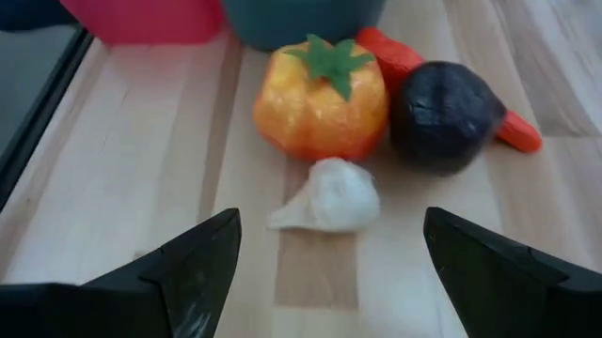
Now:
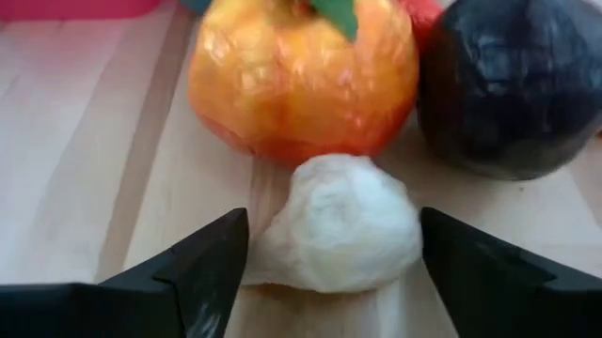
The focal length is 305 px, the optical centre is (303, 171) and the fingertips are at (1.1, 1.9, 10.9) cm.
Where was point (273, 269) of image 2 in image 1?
[298, 219]
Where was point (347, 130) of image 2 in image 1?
[343, 146]
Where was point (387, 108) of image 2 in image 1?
[366, 135]
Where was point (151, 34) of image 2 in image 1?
[213, 58]
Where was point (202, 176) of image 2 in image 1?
[256, 163]
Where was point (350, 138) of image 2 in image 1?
[345, 150]
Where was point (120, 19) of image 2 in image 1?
[191, 45]
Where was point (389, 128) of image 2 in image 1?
[368, 145]
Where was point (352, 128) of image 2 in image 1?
[346, 145]
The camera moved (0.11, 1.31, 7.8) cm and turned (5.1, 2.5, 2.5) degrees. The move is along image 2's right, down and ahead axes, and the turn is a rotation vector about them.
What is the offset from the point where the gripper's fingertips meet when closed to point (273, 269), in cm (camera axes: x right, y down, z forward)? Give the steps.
In image 1: (298, 219)
Lens distortion: small
Without the rotation = (298, 219) rotated by (-5.1, -2.5, -2.5) degrees = (287, 248)
Shift in y = 248 − 269 = -21 px
Pixels from centre = 248 − 171 = 77 px
Depth = (focal length × move down − pixels from centre × move ahead) ÷ shift = (305 × 1.31 − 77 × 7.8) ÷ (-21) = (399.55 − 600.6) ÷ (-21) = -201.05 ÷ (-21) = 9.6 cm
Right of the camera = (x − centre x) × depth ÷ focal length = (273 − 303) × 9.6 ÷ 305 = -0.9 cm
Down from the camera = (y − centre y) × depth ÷ focal length = (269 − 171) × 9.6 ÷ 305 = 3.1 cm
Offset = (right, down, depth) − fingertips = (-0.9, 3.1, 9.6) − (1.1, 1.9, 10.9) = (-2.0, 1.2, -1.3) cm
Is that point where the fingertips would close? maybe
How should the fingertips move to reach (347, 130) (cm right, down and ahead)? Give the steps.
In image 1: (343, 146)
Lens distortion: small
Without the rotation = (343, 146) rotated by (-5.1, -2.5, -2.5) degrees = (329, 172)
Shift in y = 172 − 130 = 42 px
Pixels from centre = 172 − 171 = 1 px
Depth = (focal length × move down − pixels from centre × move ahead) ÷ shift = (305 × 1.31 − 1 × 7.8) ÷ 42 = (399.55 − 7.8) ÷ 42 = 391.75 ÷ 42 = 9.3 cm
Right of the camera = (x − centre x) × depth ÷ focal length = (347 − 303) × 9.3 ÷ 305 = 1.3 cm
Down from the camera = (y − centre y) × depth ÷ focal length = (130 − 171) × 9.3 ÷ 305 = -1.3 cm
Offset = (right, down, depth) − fingertips = (1.3, -1.3, 9.3) − (1.1, 1.9, 10.9) = (0.2, -3.2, -1.6) cm
Is that point where the fingertips would close? no
